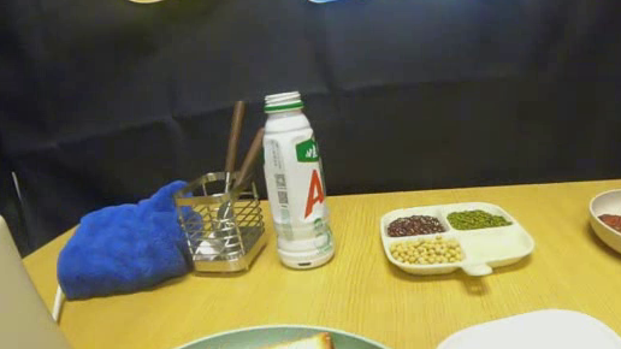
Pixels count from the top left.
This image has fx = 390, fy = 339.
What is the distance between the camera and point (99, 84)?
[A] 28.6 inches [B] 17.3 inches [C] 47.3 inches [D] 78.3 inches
[A]

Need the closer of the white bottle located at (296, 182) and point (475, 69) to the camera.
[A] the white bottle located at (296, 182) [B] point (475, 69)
[A]

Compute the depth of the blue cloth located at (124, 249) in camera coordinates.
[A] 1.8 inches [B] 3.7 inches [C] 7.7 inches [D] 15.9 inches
[D]

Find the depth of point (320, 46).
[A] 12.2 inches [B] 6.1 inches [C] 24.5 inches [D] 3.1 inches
[C]

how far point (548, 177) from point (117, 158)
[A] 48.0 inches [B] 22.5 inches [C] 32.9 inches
[C]

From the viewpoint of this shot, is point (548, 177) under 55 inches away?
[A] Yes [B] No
[A]

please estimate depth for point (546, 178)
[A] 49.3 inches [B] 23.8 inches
[B]

